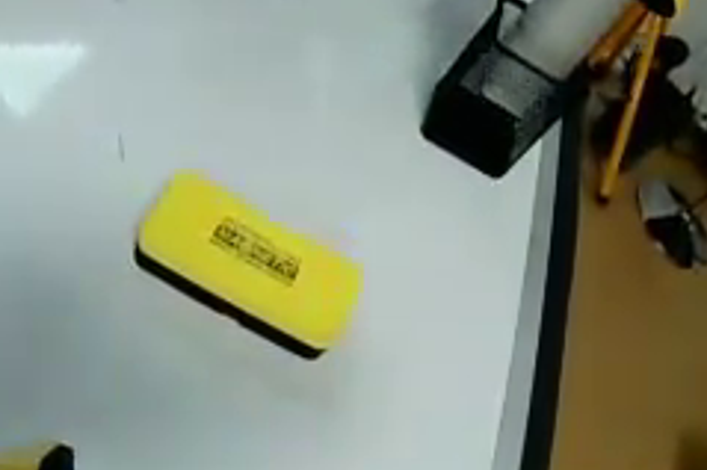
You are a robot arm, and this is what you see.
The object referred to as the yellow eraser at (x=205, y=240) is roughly 10.9 cm long.
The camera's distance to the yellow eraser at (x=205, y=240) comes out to 28.8 cm.
